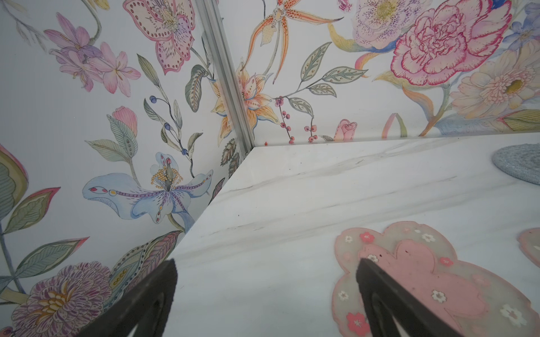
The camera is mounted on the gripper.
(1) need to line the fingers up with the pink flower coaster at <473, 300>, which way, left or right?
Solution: right
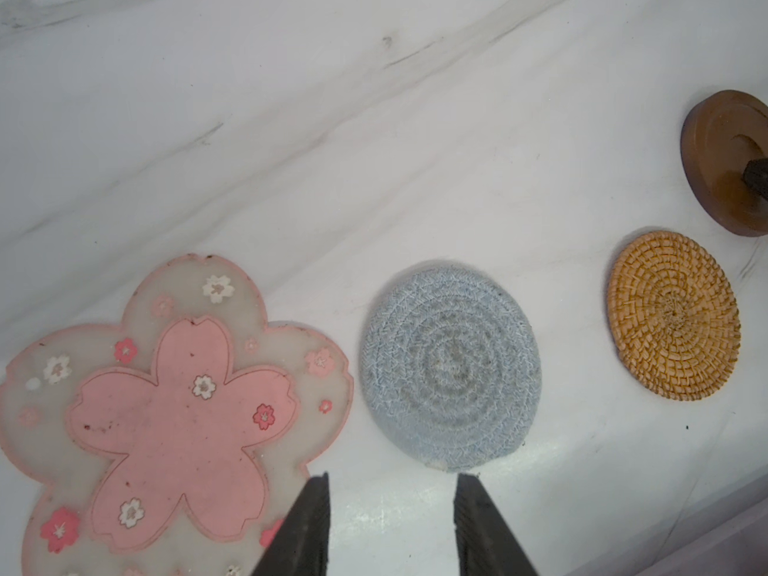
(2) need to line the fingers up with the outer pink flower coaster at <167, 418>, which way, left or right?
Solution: left
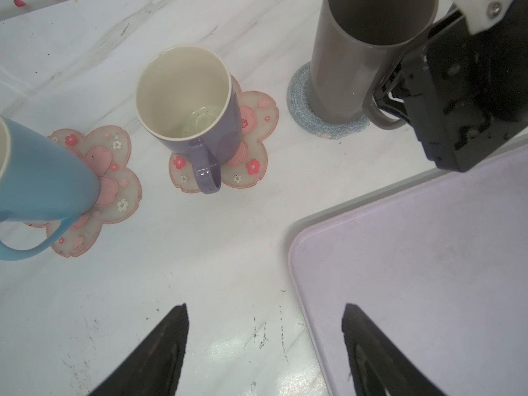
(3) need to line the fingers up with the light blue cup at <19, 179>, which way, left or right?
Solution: left
